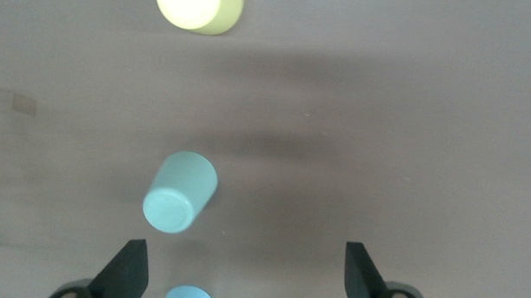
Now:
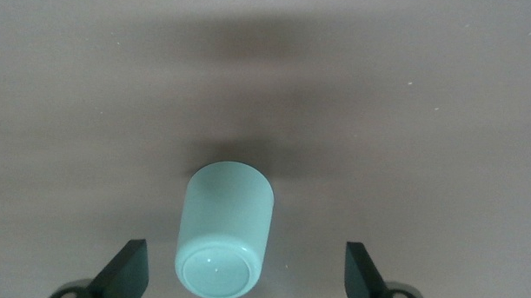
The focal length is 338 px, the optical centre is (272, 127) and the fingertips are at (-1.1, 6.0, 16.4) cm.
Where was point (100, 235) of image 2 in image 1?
[95, 192]
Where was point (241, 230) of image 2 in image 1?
[188, 192]
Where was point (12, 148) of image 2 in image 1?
[49, 127]
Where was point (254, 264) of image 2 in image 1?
[189, 211]
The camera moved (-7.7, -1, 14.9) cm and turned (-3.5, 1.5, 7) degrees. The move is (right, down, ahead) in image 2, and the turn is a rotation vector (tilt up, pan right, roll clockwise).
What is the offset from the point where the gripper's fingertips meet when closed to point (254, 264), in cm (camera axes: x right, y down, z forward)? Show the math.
In image 1: (189, 211)
Lens distortion: small
Corrected for the turn = (189, 211) rotated by (3.5, -1.5, -7) degrees = (190, 200)
Disparity in x = 190 - 254 = -64 px
Pixels from centre = 190 - 272 = -82 px
Depth = (focal length * move right - pixels from centre * move ahead) / disparity = (338 * (-7.7) - (-82) * 14.9) / (-64) = (-2602.6 - (-1221.8)) / (-64) = -1380.8 / (-64) = 21.6 cm
Right of the camera = (x - centre x) * depth / focal length = (254 - 272) * 21.6 / 338 = -1.2 cm
Down from the camera = (y - centre y) * depth / focal length = (264 - 127) * 21.6 / 338 = 8.8 cm
Offset = (right, down, depth) - fingertips = (-1.2, 8.8, 21.6) - (-1.1, 6.0, 16.4) = (-0.1, 2.8, 5.2) cm
Between the fingers? no
